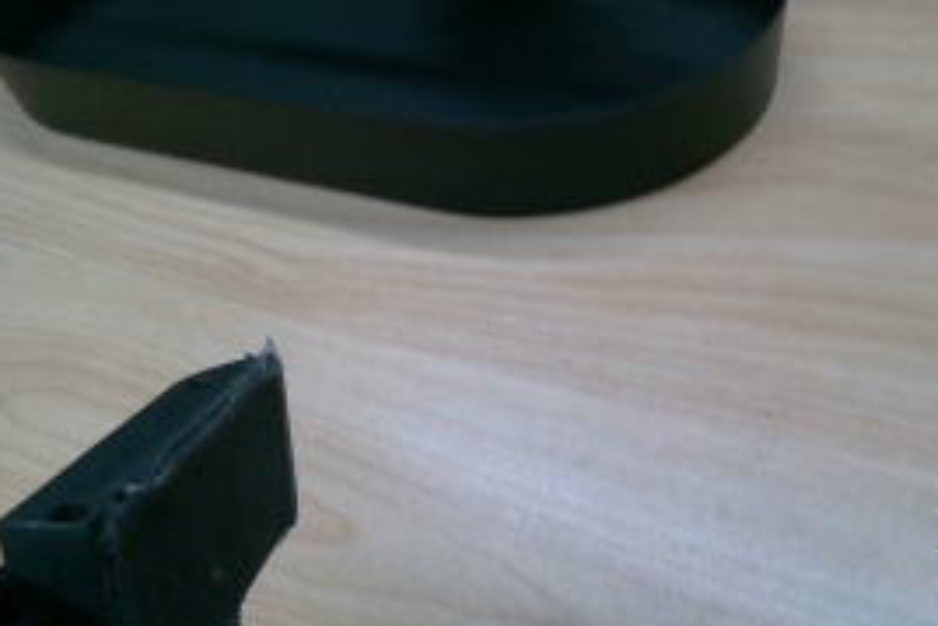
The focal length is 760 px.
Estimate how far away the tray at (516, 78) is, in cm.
24.4
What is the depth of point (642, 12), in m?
0.271
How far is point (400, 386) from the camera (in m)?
0.176
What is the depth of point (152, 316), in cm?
19.9
